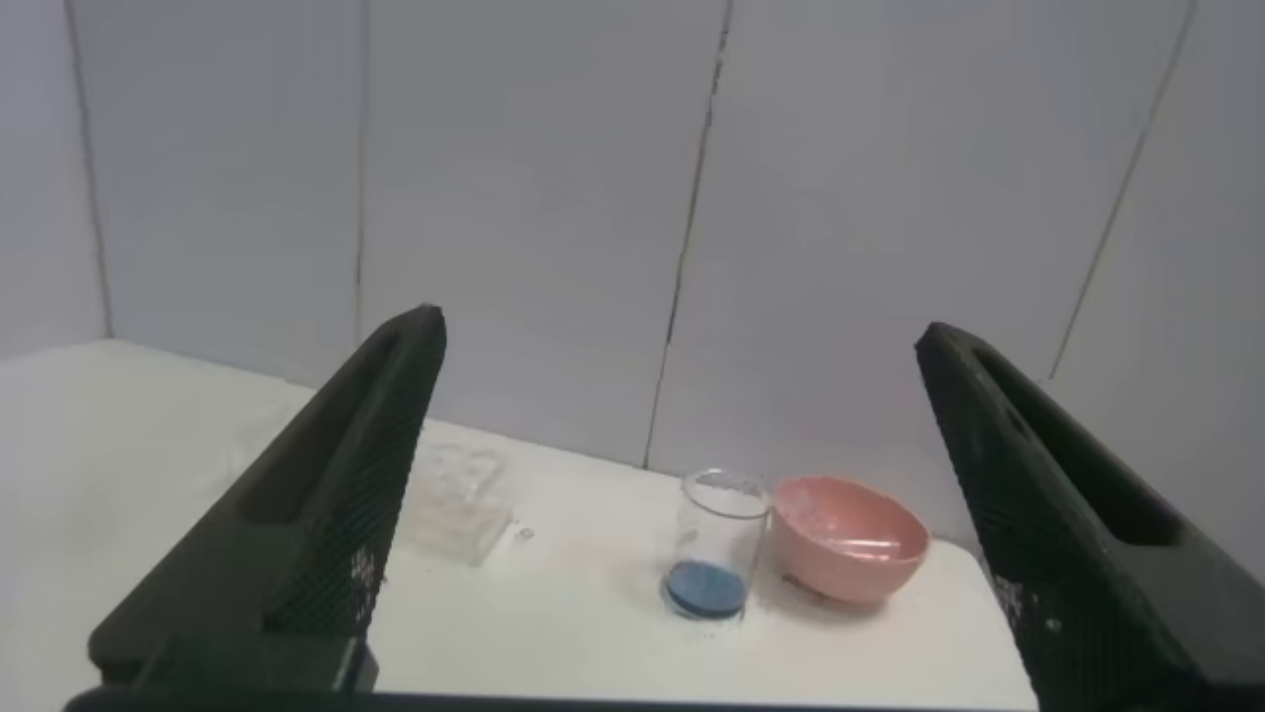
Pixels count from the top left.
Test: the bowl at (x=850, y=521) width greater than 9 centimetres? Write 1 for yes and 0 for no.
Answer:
1
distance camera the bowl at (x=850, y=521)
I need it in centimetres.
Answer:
66.2 centimetres
